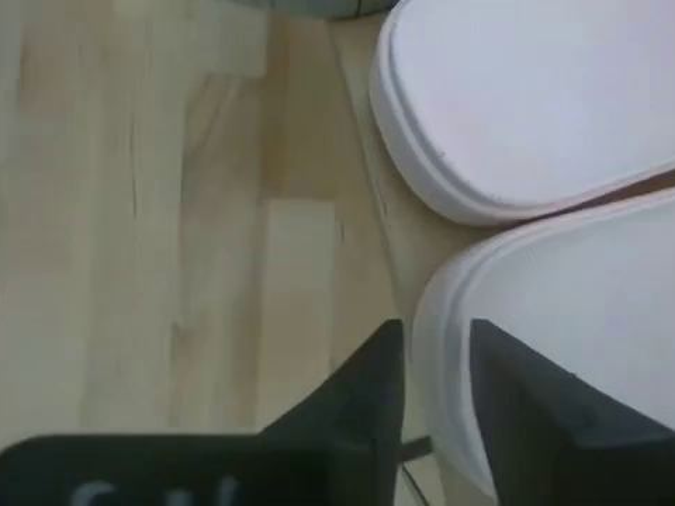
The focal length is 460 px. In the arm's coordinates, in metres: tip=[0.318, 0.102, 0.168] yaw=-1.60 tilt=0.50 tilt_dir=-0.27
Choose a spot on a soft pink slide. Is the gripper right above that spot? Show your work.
Soft pink slide: at (547, 99)
Where the gripper would land: (440, 332)
Error right in the image: about 0.031 m
Error up in the image: about 0.064 m
Image right, in the arm's axes = (cos(yaw), sin(yaw)) = (cos(-1.60), sin(-1.60)) = (-0.029, -1.000)
Image up, in the arm's axes = (-sin(yaw), cos(yaw)) = (1.000, -0.029)
Move = error right * image right + error up * image up = 0.031 * (-0.029, -1.000) + 0.064 * (1.000, -0.029) = (0.063, -0.033) m
Goal = tip + move = (0.318, 0.102) + (0.063, -0.033) = (0.381, 0.069) m
Length of the move = sqrt(0.063^2 + (-0.033)^2) = 0.071 m
Lined up (within 0.02 m)? 0.071 >= 0.02, so no
